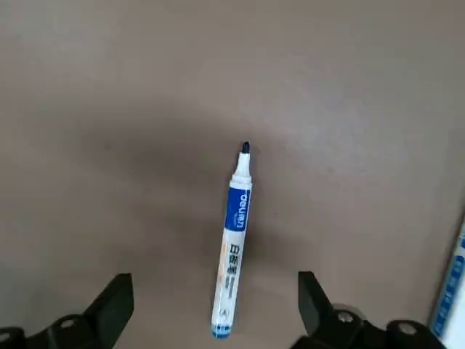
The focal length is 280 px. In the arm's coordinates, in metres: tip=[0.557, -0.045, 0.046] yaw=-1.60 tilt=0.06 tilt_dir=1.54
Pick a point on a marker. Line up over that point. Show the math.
Marker: pixel (232, 246)
Going straight down, the gripper lands at: (223, 251)
Gap right in the image: about 0.007 m
Gap up in the image: about 0.003 m
Image right, in the arm's axes = (cos(yaw), sin(yaw)) = (cos(-1.60), sin(-1.60)) = (-0.029, -1.000)
Image up, in the arm's axes = (-sin(yaw), cos(yaw)) = (1.000, -0.029)
Move = gap right * image right + gap up * image up = 0.007 * (-0.029, -1.000) + 0.003 * (1.000, -0.029) = (0.003, -0.007) m
Goal = tip + move = (0.557, -0.045) + (0.003, -0.007) = (0.560, -0.052) m
Distance to move = sqrt(0.003^2 + (-0.007)^2) = 0.008 m
Lined up already (within 0.02 m)? 0.008 < 0.02, so yes
